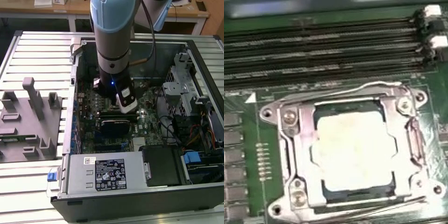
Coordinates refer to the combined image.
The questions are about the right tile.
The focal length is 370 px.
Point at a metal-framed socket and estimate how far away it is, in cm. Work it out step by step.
Pixel: (291, 152)
Edge pixels: (281, 161), (423, 141)
Span in the image = √((423 − 281)² + (161 − 141)²) = 143 px
Physical span ≈ 8.5 cm
Distance from the camera = focal length × physical span ÷ span in the image = 370 × 8.5 ÷ 143 = 22.0 cm
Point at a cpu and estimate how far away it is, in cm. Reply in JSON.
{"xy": [356, 152], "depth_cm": 21.2}
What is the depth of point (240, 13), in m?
0.235
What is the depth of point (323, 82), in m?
0.229
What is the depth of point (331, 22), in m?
0.235
